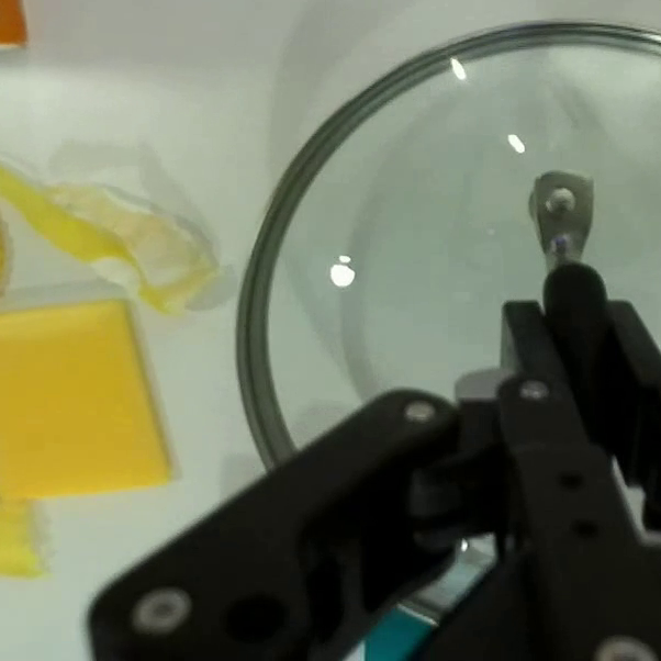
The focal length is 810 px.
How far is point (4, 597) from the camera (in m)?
0.295
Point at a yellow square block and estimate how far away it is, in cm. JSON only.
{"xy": [48, 368], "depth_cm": 26.6}
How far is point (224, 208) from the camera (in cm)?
24.3
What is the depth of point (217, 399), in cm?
26.0
